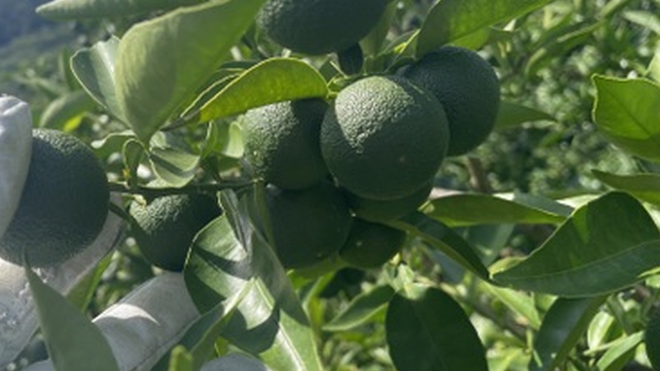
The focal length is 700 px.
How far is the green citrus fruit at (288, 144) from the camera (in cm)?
22.9
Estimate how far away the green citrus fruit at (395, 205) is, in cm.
24.6
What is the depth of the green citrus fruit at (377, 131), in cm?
21.3
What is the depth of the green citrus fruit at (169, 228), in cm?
25.1
